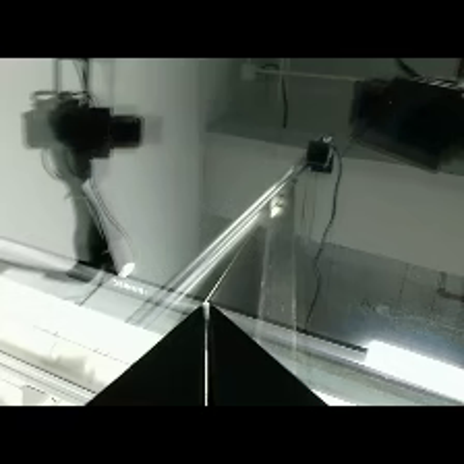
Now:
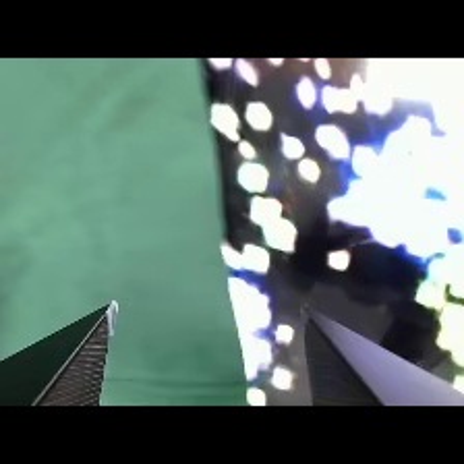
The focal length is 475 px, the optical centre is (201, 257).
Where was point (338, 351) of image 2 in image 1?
on the gripper
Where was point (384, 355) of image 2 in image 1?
on the gripper
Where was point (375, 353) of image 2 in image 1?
on the gripper
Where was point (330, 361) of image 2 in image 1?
on the gripper
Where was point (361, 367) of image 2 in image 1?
on the gripper
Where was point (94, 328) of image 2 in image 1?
on the gripper
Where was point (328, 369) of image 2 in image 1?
on the gripper
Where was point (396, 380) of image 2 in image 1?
on the gripper
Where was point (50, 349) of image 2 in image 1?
on the gripper
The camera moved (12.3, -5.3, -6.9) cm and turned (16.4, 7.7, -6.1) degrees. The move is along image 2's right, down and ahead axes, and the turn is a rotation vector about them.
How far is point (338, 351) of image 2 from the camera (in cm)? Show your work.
Same point in image 1: it moves with the camera, so can't triangulate
Estimated depth ≈ 13.2 cm
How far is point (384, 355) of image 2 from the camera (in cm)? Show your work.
Same point in image 1: it moves with the camera, so can't triangulate
Estimated depth ≈ 12.6 cm
